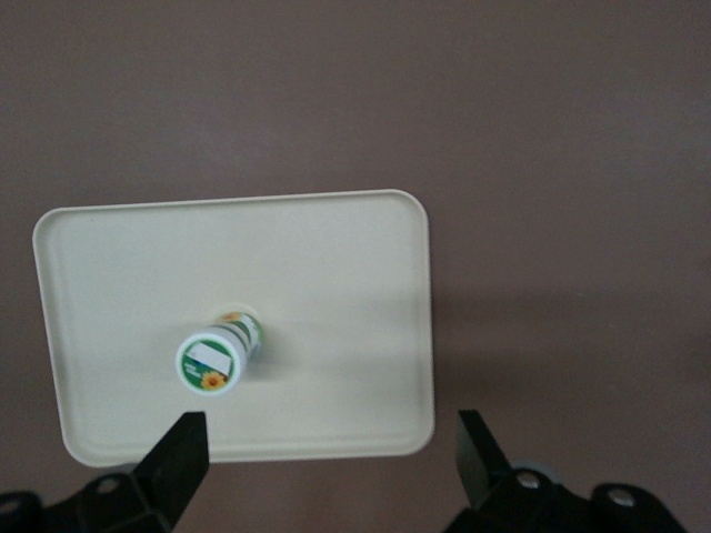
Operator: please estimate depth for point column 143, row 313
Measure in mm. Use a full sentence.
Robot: The camera sees point column 143, row 313 at a depth of 432 millimetres.
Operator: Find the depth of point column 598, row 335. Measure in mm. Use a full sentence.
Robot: In this image, the depth of point column 598, row 335 is roughly 432 millimetres.
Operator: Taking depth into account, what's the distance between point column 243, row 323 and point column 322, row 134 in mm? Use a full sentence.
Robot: The actual distance between point column 243, row 323 and point column 322, row 134 is close to 196 millimetres.
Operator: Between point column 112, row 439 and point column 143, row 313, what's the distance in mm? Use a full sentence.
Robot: The actual distance between point column 112, row 439 and point column 143, row 313 is close to 143 millimetres.
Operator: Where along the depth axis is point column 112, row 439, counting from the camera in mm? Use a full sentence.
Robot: Measured from the camera, point column 112, row 439 is 450 millimetres away.
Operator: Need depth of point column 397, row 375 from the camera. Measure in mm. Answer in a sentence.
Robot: The distance from the camera to point column 397, row 375 comes out to 436 millimetres.
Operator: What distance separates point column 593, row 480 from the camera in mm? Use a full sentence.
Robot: Point column 593, row 480 has a depth from the camera of 453 millimetres.
